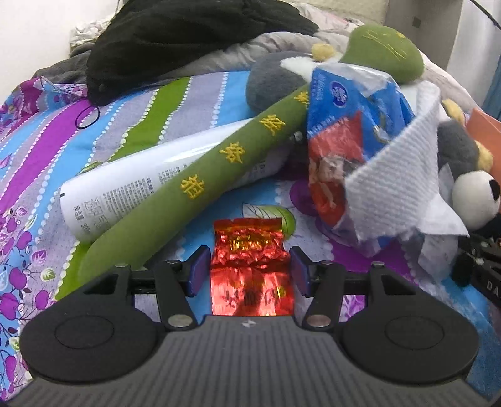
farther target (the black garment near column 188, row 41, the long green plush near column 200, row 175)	black garment
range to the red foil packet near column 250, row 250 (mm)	161
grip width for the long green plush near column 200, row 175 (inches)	1
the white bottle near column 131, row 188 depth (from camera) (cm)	16
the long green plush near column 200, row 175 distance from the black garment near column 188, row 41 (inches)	13
